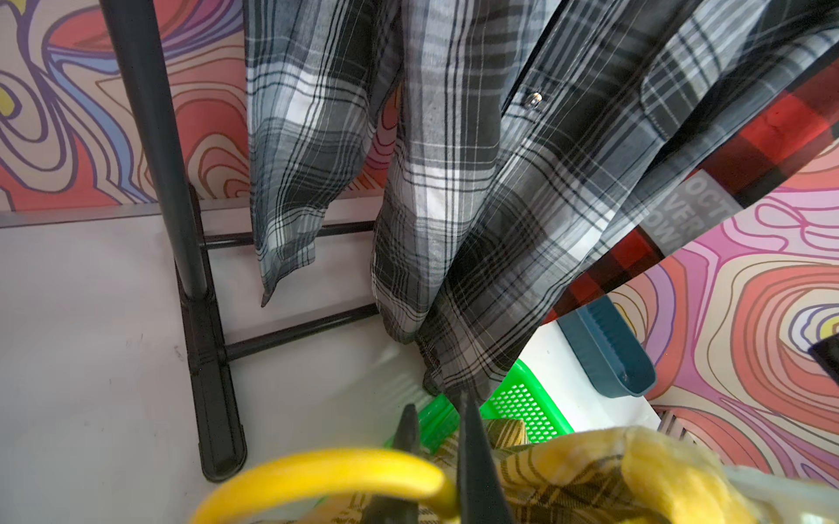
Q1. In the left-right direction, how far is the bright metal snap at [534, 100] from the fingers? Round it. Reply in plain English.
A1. With respect to the gripper tips, the lateral displacement of the bright metal snap at [534, 100] is 3 inches to the right.

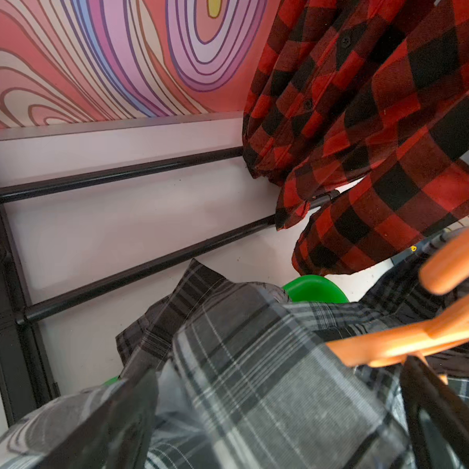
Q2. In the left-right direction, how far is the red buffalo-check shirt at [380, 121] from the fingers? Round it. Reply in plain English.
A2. With respect to the gripper tips, the lateral displacement of the red buffalo-check shirt at [380, 121] is 5 inches to the right.

